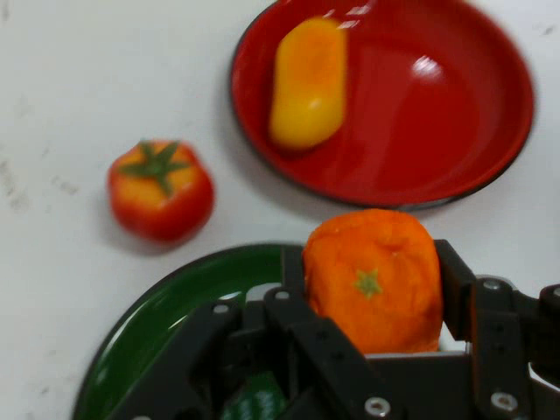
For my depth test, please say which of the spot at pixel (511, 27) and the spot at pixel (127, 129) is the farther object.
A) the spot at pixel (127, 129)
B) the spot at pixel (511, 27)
B
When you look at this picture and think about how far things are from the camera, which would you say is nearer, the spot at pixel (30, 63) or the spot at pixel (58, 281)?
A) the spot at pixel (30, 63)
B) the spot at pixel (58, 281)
B
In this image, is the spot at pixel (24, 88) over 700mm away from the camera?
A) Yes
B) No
B
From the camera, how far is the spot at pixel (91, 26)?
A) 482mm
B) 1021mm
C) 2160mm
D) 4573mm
A
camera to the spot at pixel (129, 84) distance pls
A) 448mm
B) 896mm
A
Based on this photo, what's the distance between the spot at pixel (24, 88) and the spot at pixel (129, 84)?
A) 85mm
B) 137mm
A
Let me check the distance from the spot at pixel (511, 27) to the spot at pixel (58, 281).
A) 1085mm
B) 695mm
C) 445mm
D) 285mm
C
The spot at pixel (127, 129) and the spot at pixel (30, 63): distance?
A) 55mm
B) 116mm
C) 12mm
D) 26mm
B
